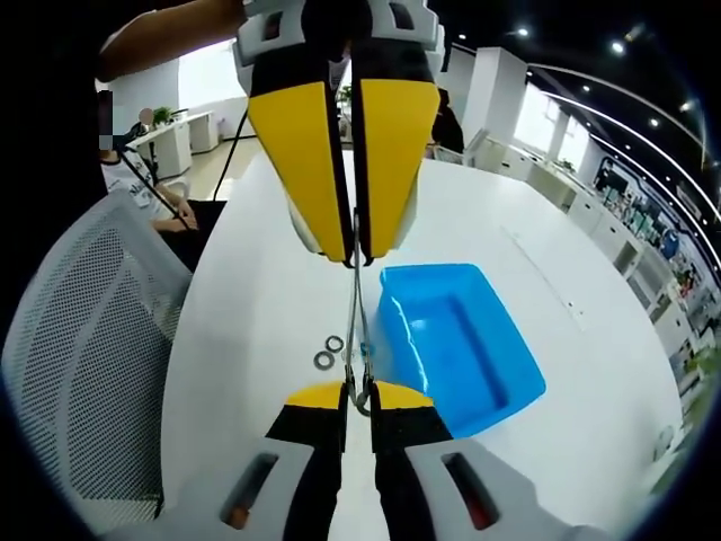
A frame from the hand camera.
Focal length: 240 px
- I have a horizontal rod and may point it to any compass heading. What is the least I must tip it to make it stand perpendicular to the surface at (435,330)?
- 89°
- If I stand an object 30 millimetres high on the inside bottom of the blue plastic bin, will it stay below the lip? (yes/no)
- yes
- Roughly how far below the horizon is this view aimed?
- 42°
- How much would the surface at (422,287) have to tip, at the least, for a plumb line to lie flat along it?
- 3°
